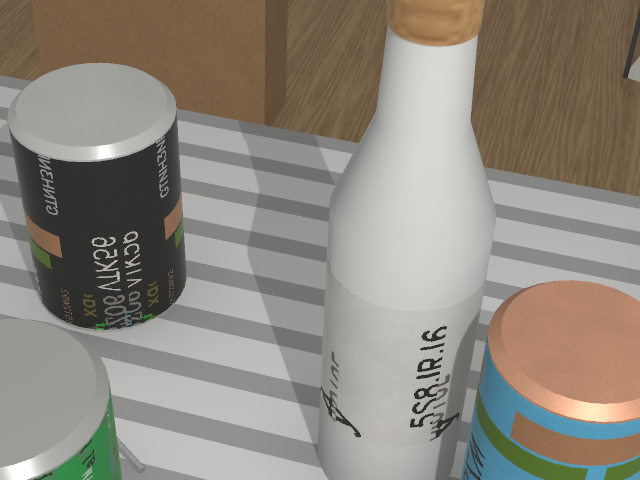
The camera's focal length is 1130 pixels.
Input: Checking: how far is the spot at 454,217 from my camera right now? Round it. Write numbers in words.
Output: fifteen inches
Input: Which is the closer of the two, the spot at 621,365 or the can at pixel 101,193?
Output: the spot at 621,365
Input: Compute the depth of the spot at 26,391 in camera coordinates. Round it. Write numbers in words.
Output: fifteen inches
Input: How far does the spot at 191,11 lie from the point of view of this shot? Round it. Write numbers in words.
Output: seventy-five inches
